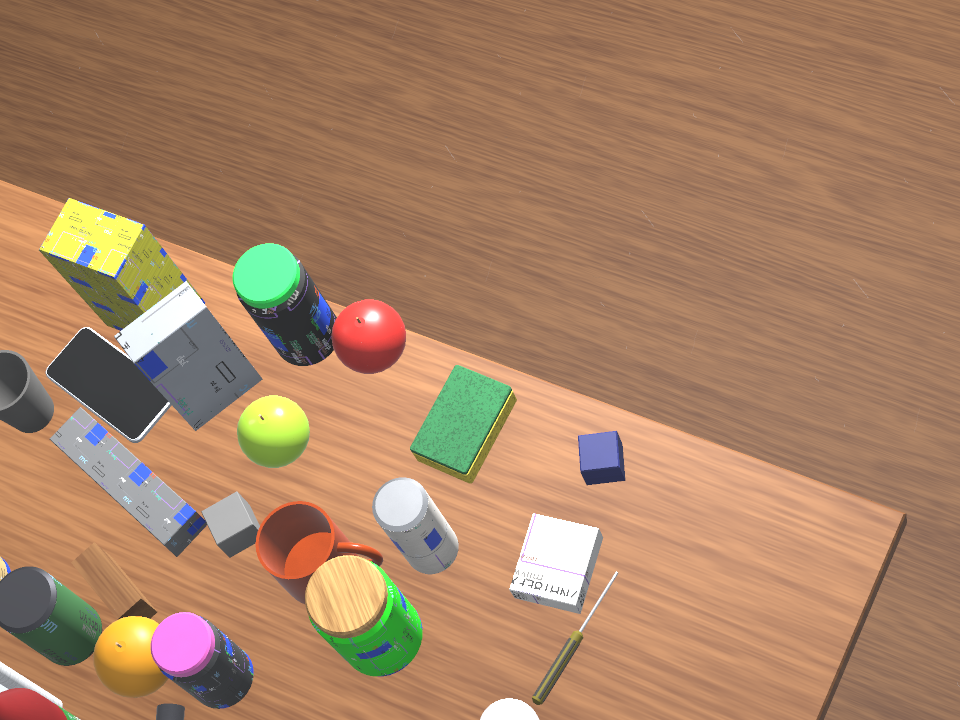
width of the cube at pixel (232, 524) in scene (centimeters): 5
